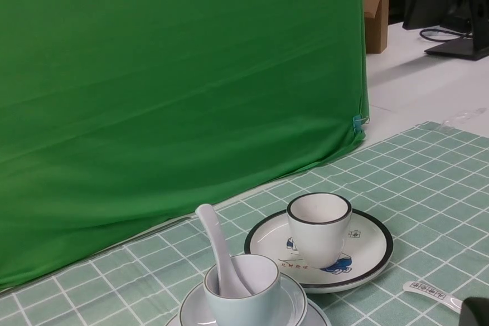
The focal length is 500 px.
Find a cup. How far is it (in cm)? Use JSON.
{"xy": [320, 209], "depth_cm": 62.0}
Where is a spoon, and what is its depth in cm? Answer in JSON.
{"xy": [233, 288], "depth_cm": 50.5}
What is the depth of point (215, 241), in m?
0.487
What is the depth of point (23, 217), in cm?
61.5
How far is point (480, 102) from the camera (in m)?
1.147
